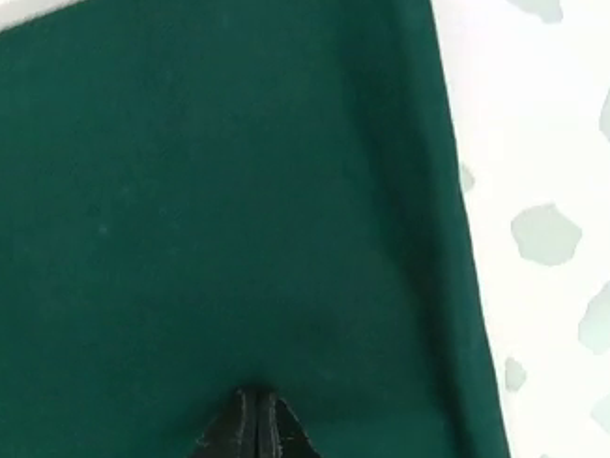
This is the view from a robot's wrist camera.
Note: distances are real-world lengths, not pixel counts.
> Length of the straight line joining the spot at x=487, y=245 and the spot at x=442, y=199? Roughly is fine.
15 millimeters
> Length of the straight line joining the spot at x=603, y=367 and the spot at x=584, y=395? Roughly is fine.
7 millimeters
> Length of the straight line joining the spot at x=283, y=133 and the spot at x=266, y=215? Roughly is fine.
15 millimeters
